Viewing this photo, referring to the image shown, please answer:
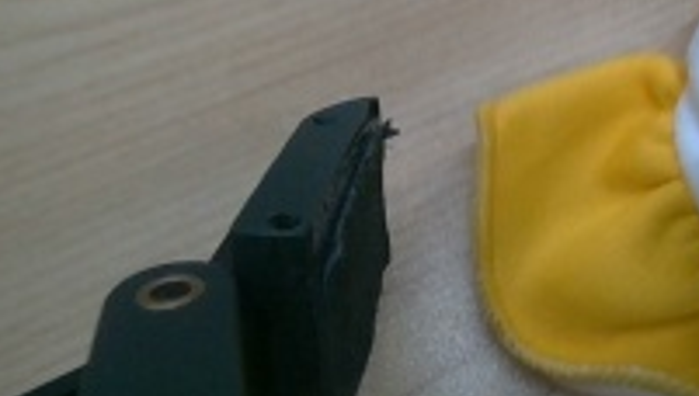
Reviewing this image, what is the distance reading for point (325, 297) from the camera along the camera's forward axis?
2.95 inches

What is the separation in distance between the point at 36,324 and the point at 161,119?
0.036m

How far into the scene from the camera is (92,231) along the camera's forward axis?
128mm

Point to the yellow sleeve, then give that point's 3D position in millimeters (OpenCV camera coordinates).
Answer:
[589, 220], at (31, 3, 95)

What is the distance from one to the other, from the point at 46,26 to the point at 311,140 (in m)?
0.077

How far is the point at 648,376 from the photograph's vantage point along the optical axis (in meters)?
0.094

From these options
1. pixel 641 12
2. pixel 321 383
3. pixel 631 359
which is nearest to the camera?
pixel 321 383

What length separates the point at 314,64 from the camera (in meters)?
0.134

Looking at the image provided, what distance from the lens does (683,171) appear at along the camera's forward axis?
94mm

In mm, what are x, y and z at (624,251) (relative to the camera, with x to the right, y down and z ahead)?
(34, 7, 92)

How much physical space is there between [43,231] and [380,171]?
6.1 cm

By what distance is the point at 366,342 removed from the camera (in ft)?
0.309

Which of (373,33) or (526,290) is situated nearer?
(526,290)

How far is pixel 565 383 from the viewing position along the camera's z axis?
109 mm

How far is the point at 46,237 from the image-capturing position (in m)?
0.129

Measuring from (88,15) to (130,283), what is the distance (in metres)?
0.086

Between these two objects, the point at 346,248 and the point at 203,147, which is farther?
the point at 203,147

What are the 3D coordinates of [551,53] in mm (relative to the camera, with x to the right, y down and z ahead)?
(36, -25, 129)
